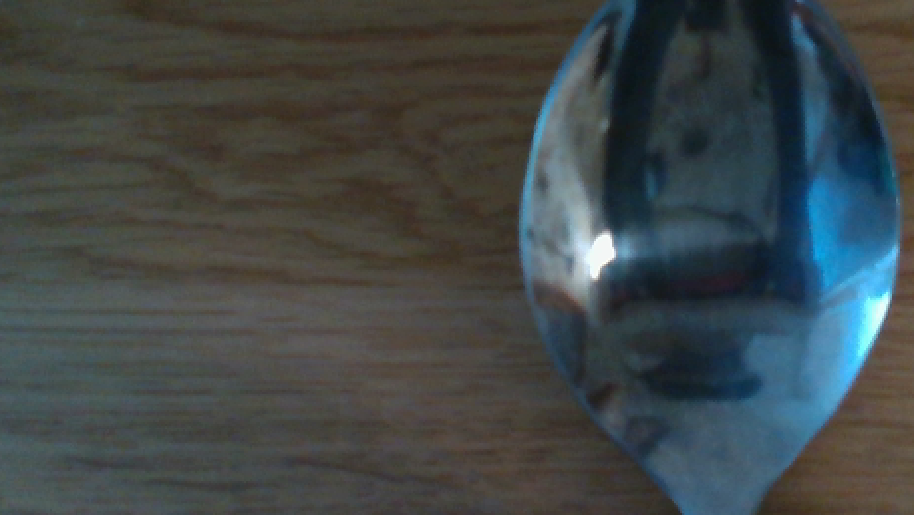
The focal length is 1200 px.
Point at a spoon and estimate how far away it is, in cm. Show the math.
Location: (712, 199)
Edge pixels: (520, 217), (869, 350)
Apparent span = sqrt((869 - 520)^2 + (350 - 217)^2) = 373 px
True span ≈ 3.9 cm
Distance from the camera = focal length * true span / apparent span = 1200 * 3.9 / 373 = 12.5 cm
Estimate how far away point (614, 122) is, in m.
0.122
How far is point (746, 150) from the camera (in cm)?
12.0
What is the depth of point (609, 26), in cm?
12.4
